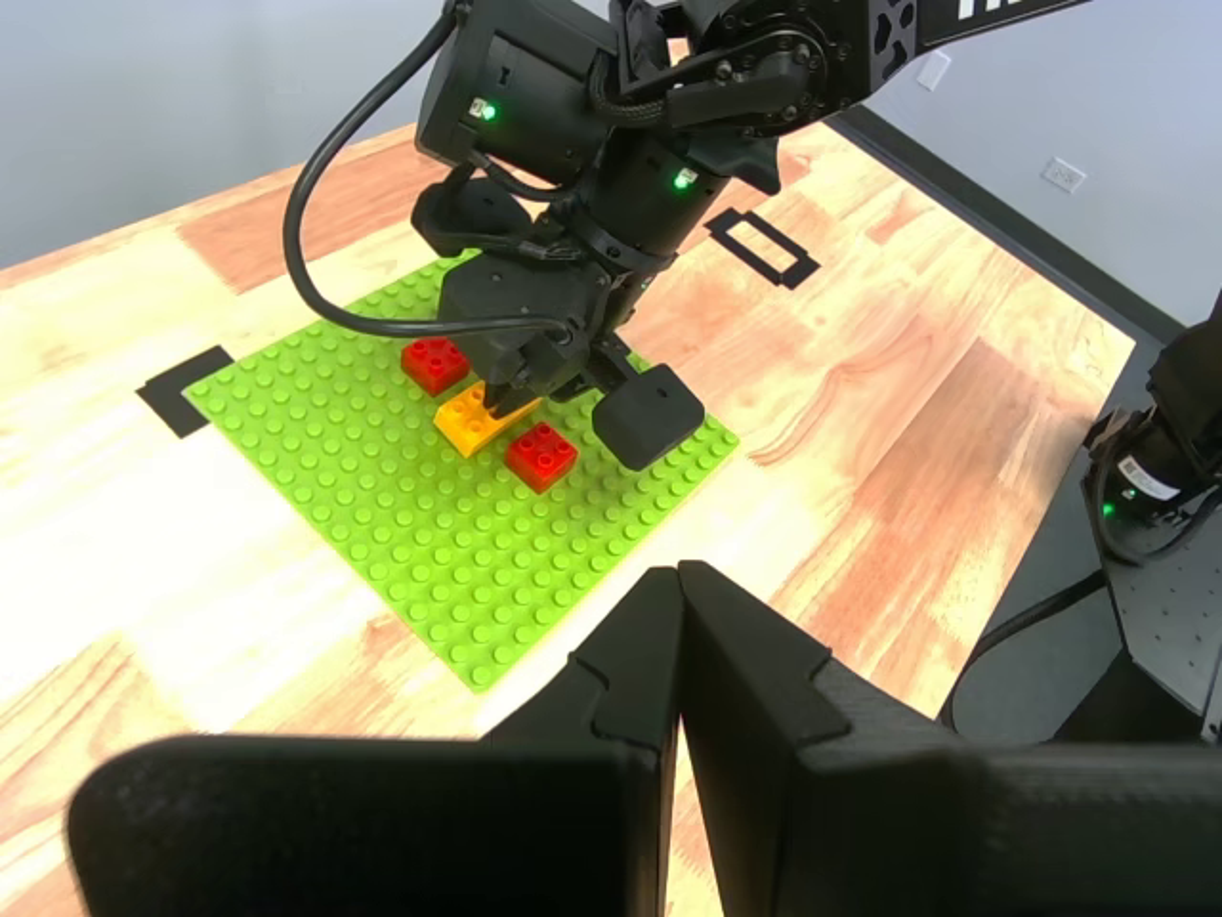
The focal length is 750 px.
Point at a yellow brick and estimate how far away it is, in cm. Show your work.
Position in the image: (464, 421)
Edge pixels: (469, 388), (501, 431)
Apparent span = √((501 - 469)² + (431 - 388)²) = 54 px
Physical span ≈ 3.4 cm
Depth = focal length × physical span / apparent span = 750 × 3.4 / 54 = 47.2 cm
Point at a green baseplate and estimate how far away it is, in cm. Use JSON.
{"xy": [482, 562], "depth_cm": 42.3}
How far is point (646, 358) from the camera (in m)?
0.552
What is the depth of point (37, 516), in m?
0.381
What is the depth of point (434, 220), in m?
0.379
